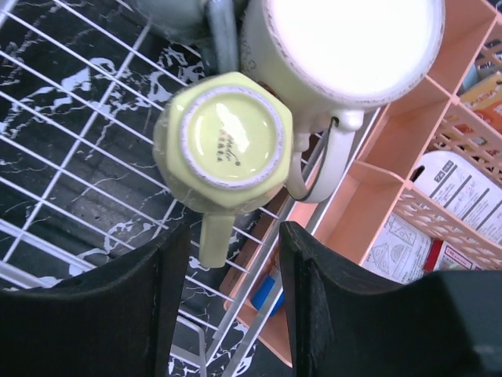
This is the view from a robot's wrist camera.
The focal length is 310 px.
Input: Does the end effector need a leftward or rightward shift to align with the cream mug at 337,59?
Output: right
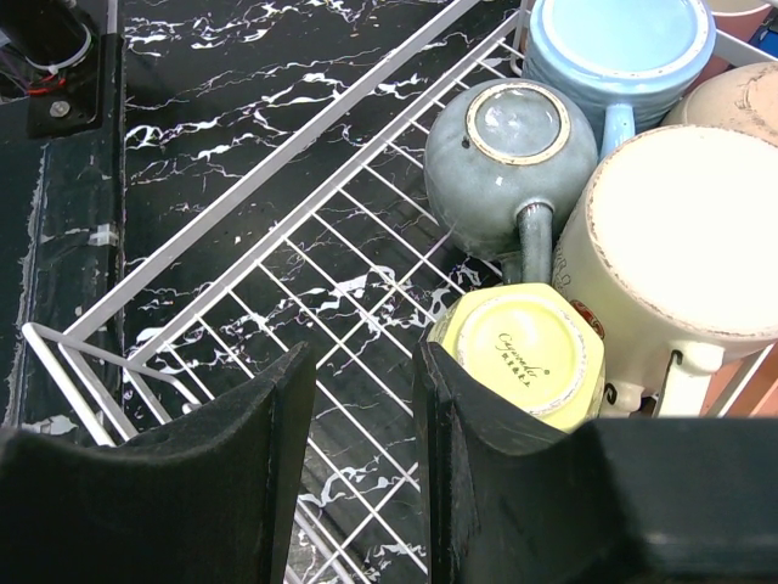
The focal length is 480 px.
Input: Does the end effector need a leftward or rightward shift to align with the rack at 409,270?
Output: right
